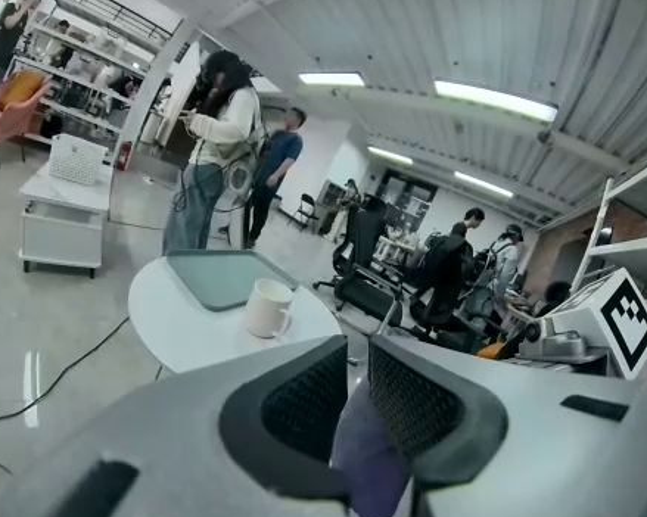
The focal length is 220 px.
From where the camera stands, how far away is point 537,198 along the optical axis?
104.92 inches

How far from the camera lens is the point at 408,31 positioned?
137.9 cm

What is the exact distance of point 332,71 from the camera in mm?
2296

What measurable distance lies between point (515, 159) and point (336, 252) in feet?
9.769

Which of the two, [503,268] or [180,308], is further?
[503,268]

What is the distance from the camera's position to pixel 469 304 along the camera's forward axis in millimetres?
1701

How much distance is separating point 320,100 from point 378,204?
10.658 feet

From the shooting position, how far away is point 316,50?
7.596 ft

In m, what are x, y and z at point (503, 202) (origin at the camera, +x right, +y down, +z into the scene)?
(3.537, -1.030, 3.471)

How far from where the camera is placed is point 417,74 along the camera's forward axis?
1915 millimetres

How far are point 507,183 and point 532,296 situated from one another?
197.8 cm

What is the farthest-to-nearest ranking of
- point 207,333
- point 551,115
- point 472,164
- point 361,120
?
1. point 361,120
2. point 472,164
3. point 551,115
4. point 207,333

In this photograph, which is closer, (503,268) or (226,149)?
(226,149)

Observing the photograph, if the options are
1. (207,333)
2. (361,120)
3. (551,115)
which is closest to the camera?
(207,333)

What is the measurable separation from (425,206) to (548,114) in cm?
306.6

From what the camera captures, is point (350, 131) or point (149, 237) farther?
point (350, 131)

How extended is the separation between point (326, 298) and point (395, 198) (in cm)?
305.5

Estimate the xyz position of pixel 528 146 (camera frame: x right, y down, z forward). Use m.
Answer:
(2.611, -1.382, 1.921)

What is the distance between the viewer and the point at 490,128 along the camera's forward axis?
2.099 m

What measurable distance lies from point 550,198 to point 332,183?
404.4cm

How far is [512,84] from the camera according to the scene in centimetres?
128.1

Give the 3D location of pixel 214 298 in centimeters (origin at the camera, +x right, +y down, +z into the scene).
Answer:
(-24.0, 9.0, 48.0)

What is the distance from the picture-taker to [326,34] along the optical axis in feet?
6.275
